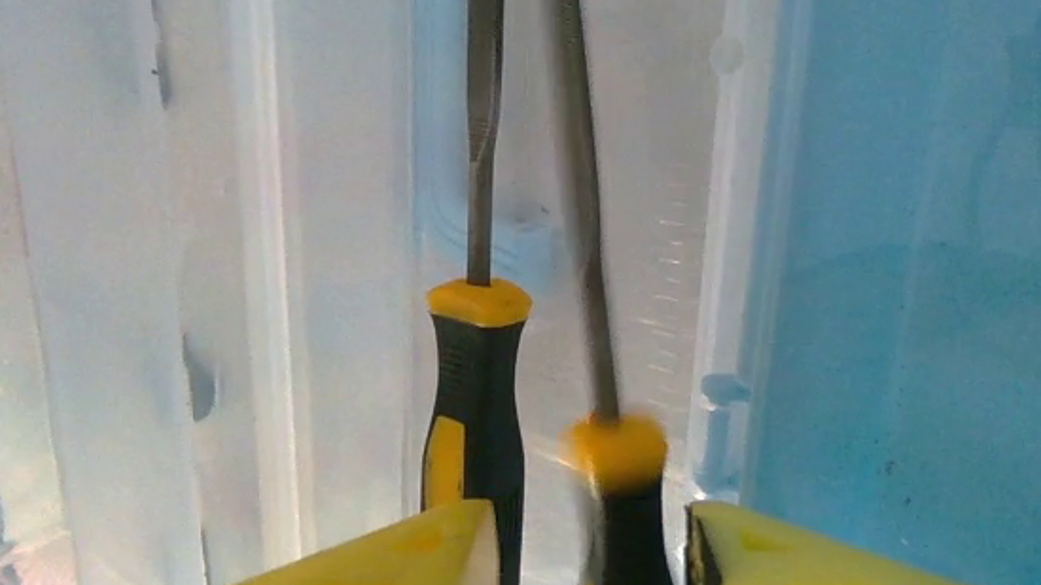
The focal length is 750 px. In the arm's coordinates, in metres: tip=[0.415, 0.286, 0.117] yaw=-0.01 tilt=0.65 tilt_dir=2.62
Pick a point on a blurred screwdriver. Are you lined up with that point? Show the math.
Blurred screwdriver: pixel (621, 563)
Spot straight below the gripper: (619, 516)
Offset right in the image ≈ 0.000 m
Offset up in the image ≈ -0.007 m
Image right, in the arm's axes = (cos(yaw), sin(yaw)) = (cos(-0.01), sin(-0.01)) = (1.000, -0.010)
Image up, in the arm's axes = (-sin(yaw), cos(yaw)) = (0.010, 1.000)
Move = offset right · image right + offset up · image up = 0.000 · (1.000, -0.010) + (-0.007) · (0.010, 1.000) = (0.000, -0.007) m
New position = tip + move = (0.415, 0.286) + (0.000, -0.007) = (0.415, 0.279) m
Distance to move = √(0.000² + (-0.007)²) = 0.007 m
Lined up (within 0.02 m)? 0.007 < 0.02, so yes
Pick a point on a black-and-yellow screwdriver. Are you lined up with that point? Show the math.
Black-and-yellow screwdriver: pixel (476, 390)
Spot straight below the gripper: (619, 516)
Offset right in the image ≈ -0.032 m
Offset up in the image ≈ 0.009 m
Image right, in the arm's axes = (cos(yaw), sin(yaw)) = (cos(-0.01), sin(-0.01)) = (1.000, -0.010)
Image up, in the arm's axes = (-sin(yaw), cos(yaw)) = (0.010, 1.000)
Move = offset right · image right + offset up · image up = -0.032 · (1.000, -0.010) + 0.009 · (0.010, 1.000) = (-0.032, 0.009) m
New position = tip + move = (0.415, 0.286) + (-0.032, 0.009) = (0.383, 0.295) m
Distance to move = √((-0.032)² + 0.009²) = 0.033 m
Lined up (within 0.02 m)? 0.033 ≥ 0.02, so no
